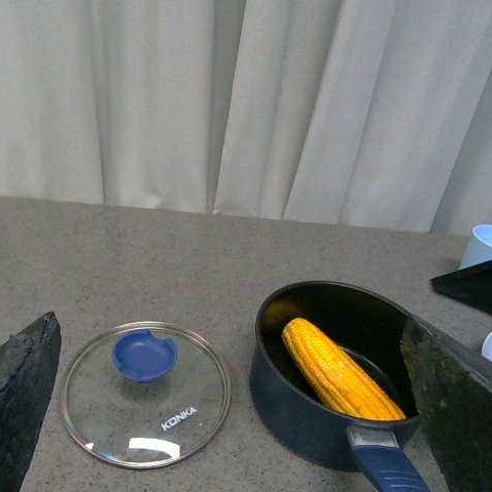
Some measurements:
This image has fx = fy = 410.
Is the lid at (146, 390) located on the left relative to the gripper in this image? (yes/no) yes
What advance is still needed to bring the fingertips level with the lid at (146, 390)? Ignoring sideways offset, the lid at (146, 390) is ahead of the fingertips along the gripper's pointing direction by 20.6 centimetres.
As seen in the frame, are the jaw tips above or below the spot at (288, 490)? The jaw tips appear above the spot at (288, 490) in the frame.
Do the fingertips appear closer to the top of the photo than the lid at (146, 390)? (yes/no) Yes.
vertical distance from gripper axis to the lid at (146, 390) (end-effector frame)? The up/down offset of the lid at (146, 390) from the tool axis, in the gripper frame, is 25.6 centimetres down.
